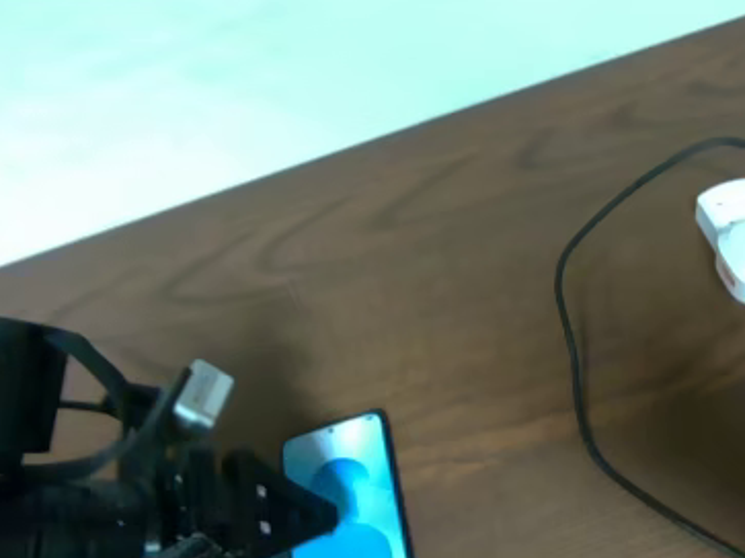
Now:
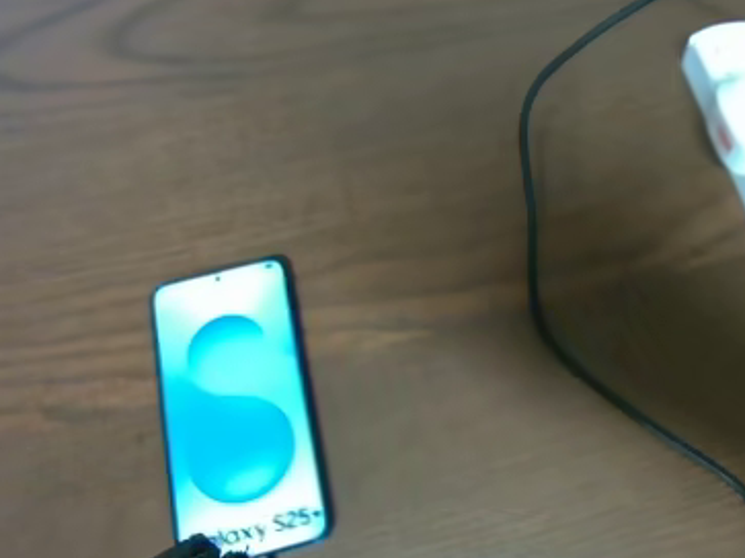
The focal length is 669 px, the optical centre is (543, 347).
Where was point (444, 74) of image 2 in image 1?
[503, 253]
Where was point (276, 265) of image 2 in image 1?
[375, 417]
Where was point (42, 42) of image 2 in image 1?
[213, 268]
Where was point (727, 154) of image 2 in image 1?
[733, 289]
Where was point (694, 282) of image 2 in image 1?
[722, 398]
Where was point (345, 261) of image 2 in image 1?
[431, 408]
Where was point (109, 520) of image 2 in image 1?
out of view
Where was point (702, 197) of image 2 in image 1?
[723, 326]
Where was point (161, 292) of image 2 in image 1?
[287, 445]
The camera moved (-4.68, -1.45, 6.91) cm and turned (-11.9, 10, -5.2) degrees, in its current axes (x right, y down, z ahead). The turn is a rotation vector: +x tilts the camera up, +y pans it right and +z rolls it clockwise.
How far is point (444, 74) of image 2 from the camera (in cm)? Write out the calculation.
Same point in image 1: (503, 253)
Lens distortion: small
With the camera's turn undone = (503, 253) rotated by (11.9, -10, 5.2) degrees = (394, 91)
Shift in x = 394 - 444 = -50 px
Pixels from centre = 394 - 543 = -149 px
Depth = (focal length * move right - pixels from centre * move ahead) / shift = (669 * (-4.68) - (-149) * 6.91) / (-50) = (-3130.92 - (-1029.59)) / (-50) = -2101.33 / (-50) = 42.0 cm
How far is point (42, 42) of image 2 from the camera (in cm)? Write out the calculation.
Same point in image 1: (213, 268)
Lens distortion: too large to triangulate
Depth by eye ≈ 42.8 cm
